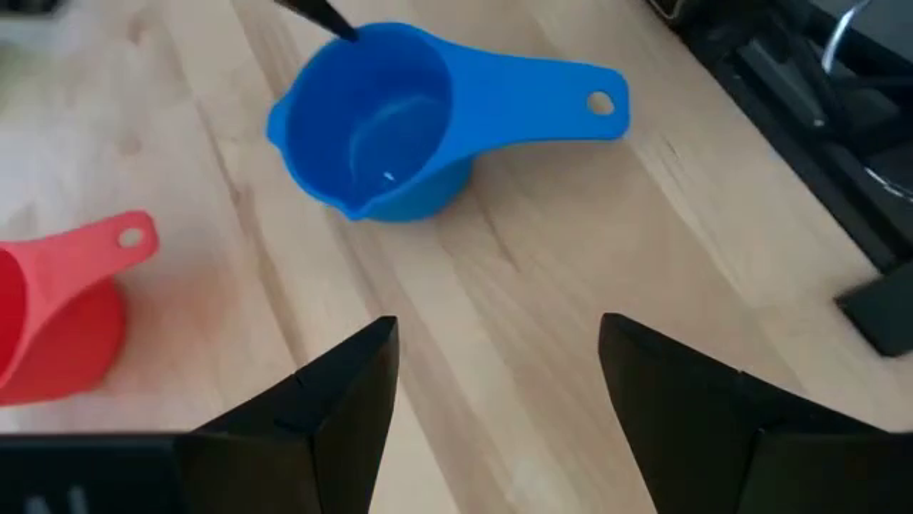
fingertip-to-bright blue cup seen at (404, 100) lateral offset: 1.5 inches to the left
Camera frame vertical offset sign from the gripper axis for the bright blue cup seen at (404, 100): up
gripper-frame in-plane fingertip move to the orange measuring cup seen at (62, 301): 7.5 inches to the left, 1.3 inches down
